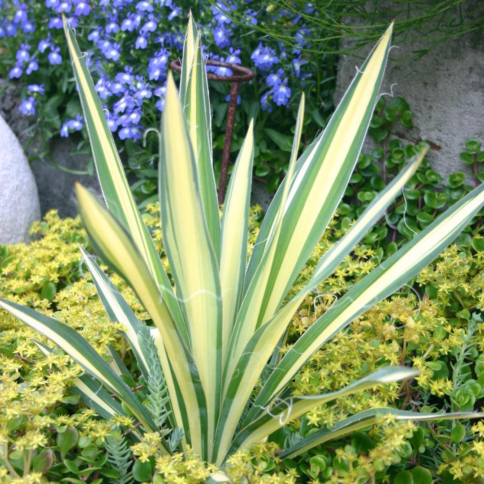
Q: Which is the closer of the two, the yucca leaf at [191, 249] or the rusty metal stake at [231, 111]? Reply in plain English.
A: In the comparison between the yucca leaf at [191, 249] and the rusty metal stake at [231, 111], the closer to the camera is the yucca leaf.
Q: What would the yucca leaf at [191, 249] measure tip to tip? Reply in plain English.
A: The real-world length of the yucca leaf at [191, 249] comes to approximately 260 millimetres.
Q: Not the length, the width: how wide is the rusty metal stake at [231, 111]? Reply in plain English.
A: For the rusty metal stake at [231, 111], the width is 79 millimetres.
